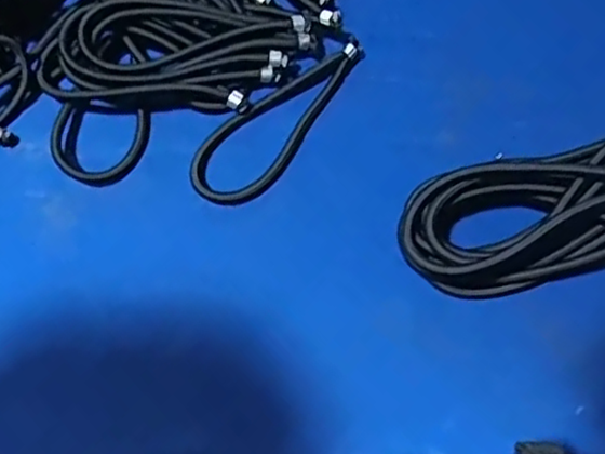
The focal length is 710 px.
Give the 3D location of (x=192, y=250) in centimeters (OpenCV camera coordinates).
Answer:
(-7.4, 1.6, 47.6)

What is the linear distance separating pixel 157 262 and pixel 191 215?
0.042m

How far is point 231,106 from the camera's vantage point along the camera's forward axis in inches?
20.72

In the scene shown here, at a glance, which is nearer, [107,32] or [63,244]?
[63,244]

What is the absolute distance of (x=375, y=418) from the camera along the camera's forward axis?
438mm

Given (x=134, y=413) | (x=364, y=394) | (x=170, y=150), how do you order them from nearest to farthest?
(x=134, y=413) < (x=364, y=394) < (x=170, y=150)

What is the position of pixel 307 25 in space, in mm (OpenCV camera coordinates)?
(4, -156, 546)

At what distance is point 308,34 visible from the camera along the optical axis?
0.545 m

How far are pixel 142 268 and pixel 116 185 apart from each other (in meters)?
0.070

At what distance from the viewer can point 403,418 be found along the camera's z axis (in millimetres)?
438

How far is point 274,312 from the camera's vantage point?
0.465m

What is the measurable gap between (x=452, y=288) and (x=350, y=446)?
124mm

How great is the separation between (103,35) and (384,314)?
301 millimetres

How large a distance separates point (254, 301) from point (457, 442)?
153mm

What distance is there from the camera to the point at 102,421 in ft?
1.315

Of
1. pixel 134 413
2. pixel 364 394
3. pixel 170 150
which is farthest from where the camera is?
pixel 170 150

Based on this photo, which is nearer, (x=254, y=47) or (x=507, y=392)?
(x=507, y=392)

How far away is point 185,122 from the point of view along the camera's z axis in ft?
1.739

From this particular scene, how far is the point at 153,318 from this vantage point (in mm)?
445

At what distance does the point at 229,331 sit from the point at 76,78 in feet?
0.756

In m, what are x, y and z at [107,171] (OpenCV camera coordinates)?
(-0.140, -0.040, 0.504)

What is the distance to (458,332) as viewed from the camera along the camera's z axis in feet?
1.517
